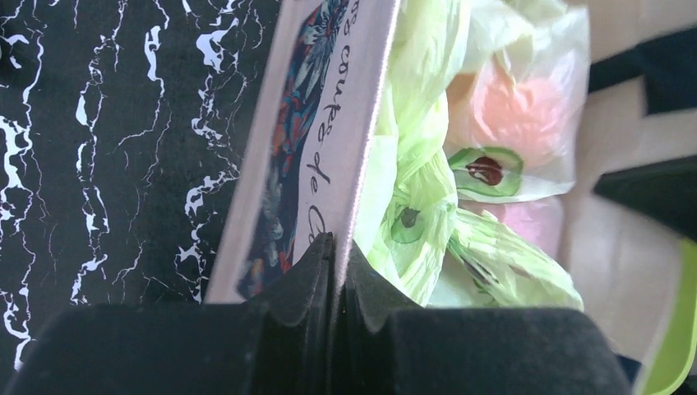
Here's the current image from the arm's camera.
The picture puts the point at 66,79 at a depth of 12 inches.
From where the picture was taken, the point at 86,221 is about 13 inches away.
Judging by eye, the point at 57,43 is 12 inches from the camera.
The point at 627,236 sits 8 inches from the camera.
The distance from the camera to the point at 165,185 comes out to 13 inches.
The distance between the lens and the point at 531,34 is 7 inches.
